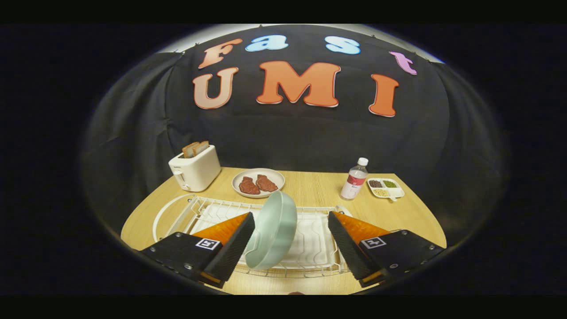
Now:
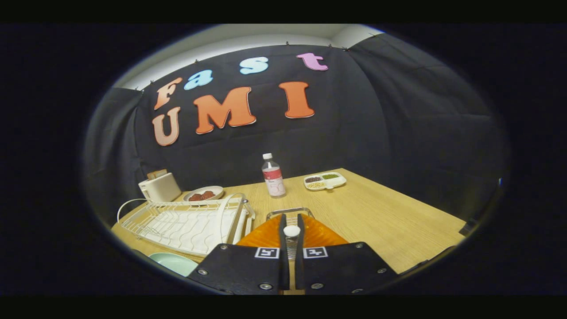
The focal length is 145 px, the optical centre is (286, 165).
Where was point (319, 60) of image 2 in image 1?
[409, 63]
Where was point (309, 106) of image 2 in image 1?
[393, 107]
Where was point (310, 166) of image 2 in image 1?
[372, 165]
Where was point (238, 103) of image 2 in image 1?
[322, 79]
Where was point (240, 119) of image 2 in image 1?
[320, 99]
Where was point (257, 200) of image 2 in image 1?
[328, 197]
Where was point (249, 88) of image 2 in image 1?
[338, 67]
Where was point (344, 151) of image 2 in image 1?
[403, 159]
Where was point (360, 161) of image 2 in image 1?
[409, 171]
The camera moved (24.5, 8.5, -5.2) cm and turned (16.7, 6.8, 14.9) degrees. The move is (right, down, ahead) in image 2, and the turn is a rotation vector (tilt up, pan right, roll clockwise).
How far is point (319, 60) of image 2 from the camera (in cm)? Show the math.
Same point in image 1: (409, 63)
Lens distortion: too large to triangulate
Depth by eye ≈ 63.7 cm
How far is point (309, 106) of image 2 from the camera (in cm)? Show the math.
Same point in image 1: (393, 107)
Lens distortion: too large to triangulate
Depth by eye ≈ 68.0 cm
